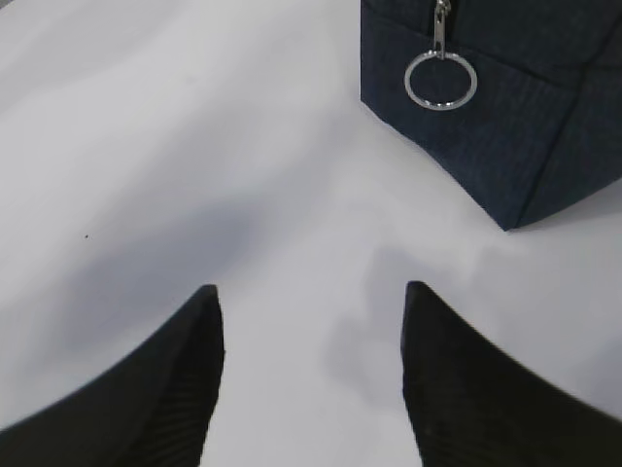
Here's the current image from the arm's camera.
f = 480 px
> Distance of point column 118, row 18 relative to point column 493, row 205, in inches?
16.5 in
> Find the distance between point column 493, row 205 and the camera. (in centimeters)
22.8 cm
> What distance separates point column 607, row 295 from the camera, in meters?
0.214 m
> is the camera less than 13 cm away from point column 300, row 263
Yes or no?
no
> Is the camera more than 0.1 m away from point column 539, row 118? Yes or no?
yes
